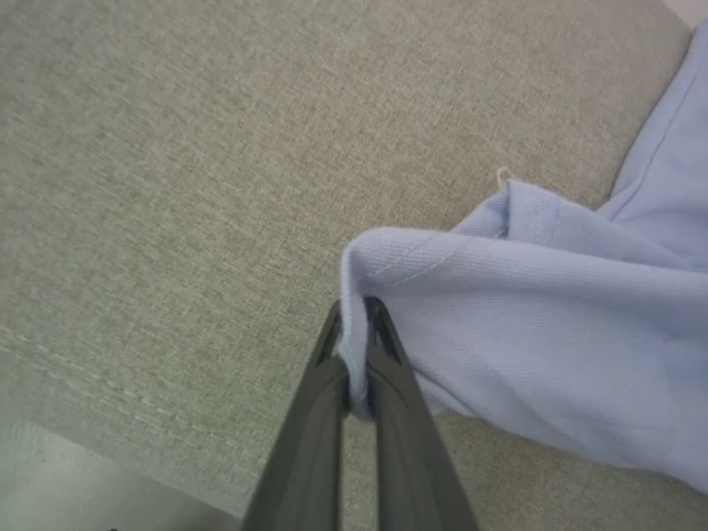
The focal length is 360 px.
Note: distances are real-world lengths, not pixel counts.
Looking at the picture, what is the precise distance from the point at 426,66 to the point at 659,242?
135 mm

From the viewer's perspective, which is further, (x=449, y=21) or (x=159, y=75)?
(x=449, y=21)

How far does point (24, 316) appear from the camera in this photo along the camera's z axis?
0.382ft

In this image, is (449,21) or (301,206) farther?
(449,21)

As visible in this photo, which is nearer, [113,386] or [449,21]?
[113,386]

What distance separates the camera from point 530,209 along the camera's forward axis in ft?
0.429

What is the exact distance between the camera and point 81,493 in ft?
0.381

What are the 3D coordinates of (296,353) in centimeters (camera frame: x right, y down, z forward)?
(-2.0, 3.0, 12.6)

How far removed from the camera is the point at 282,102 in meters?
0.134

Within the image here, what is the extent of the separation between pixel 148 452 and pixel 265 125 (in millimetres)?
116

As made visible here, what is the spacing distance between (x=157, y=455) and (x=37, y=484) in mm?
38

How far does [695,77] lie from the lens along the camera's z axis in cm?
19.0

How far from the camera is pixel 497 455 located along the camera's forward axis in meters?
0.138

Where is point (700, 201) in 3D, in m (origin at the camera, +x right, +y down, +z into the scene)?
(0.172, -0.031, 0.165)

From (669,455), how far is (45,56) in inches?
11.24

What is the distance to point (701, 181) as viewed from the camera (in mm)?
169

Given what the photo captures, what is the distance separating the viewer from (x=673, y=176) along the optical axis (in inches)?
6.57

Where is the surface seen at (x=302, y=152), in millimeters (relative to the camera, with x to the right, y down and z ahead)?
(-19, -41, 132)

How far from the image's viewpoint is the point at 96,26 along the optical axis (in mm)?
125

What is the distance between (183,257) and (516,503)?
15.5 centimetres

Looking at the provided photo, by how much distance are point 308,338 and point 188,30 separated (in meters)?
0.119
